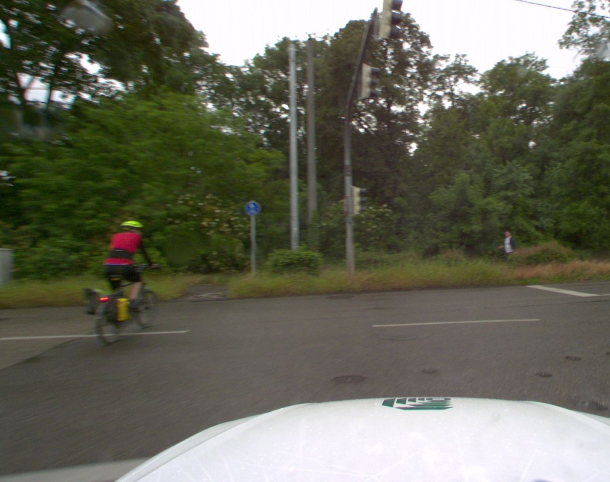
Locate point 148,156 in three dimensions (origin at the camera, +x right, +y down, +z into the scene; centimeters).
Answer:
(-677, -380, 2162)

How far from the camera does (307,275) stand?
13.1 meters

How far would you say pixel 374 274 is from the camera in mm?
12845

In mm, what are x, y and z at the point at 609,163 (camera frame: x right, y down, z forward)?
(15296, -3921, 18274)

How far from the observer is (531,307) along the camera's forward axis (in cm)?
788

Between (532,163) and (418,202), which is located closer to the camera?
(418,202)

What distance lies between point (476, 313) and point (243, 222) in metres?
13.6

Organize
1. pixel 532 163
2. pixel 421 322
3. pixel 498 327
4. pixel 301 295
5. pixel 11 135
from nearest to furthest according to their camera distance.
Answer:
pixel 498 327 < pixel 421 322 < pixel 301 295 < pixel 11 135 < pixel 532 163

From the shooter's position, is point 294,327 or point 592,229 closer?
point 294,327

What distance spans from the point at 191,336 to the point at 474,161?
27.9 m

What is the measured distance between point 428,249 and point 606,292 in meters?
10.6

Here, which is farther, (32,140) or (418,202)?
(418,202)

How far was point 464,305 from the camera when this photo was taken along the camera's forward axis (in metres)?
8.73

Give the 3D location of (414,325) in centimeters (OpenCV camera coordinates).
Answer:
(188, 143, 696)

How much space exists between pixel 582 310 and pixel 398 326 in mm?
3916

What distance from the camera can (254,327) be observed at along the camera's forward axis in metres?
7.79

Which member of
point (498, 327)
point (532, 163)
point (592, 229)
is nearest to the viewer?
point (498, 327)

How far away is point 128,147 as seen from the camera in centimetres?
2160

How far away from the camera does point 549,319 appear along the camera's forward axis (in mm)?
6684

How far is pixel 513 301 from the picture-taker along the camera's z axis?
8746 mm

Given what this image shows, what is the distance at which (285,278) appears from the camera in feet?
42.1

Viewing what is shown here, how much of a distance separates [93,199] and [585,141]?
22341 millimetres

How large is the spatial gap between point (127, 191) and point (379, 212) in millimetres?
10990
